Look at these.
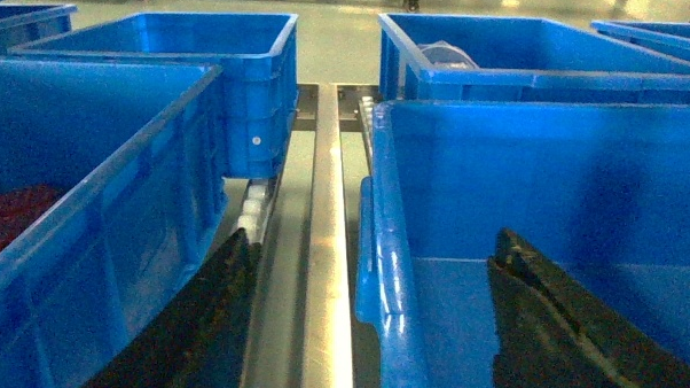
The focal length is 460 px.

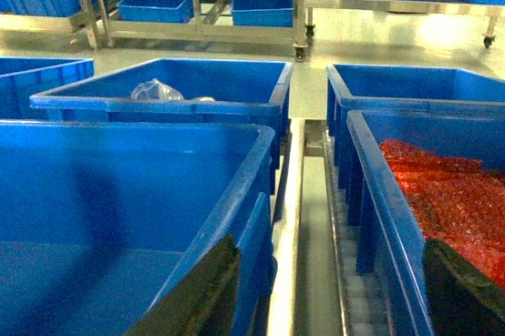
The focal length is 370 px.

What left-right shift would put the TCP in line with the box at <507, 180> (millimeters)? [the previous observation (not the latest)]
146 millimeters to the right.

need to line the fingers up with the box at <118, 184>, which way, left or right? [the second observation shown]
Left.

